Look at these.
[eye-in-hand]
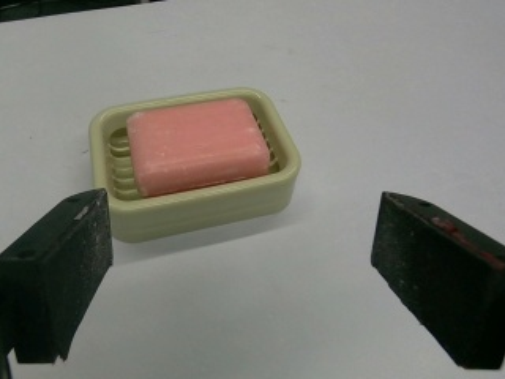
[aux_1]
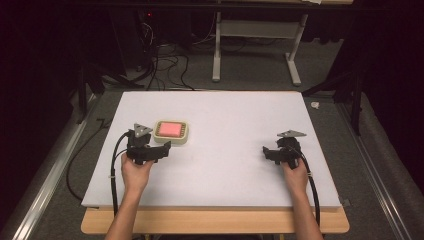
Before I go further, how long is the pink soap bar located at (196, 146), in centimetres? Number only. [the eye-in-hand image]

7.6

